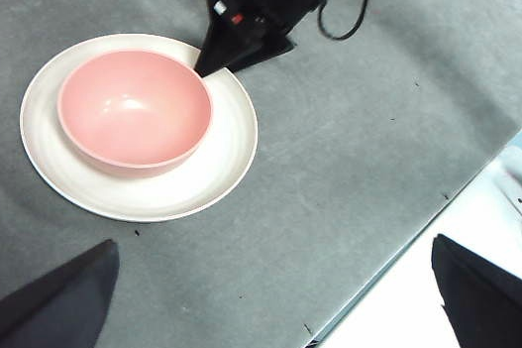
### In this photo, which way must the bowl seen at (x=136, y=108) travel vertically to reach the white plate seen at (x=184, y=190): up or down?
Down

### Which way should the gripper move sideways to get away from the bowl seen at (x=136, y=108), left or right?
Right

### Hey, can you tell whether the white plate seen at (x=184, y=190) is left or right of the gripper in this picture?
Left

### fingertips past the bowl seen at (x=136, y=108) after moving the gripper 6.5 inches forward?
No

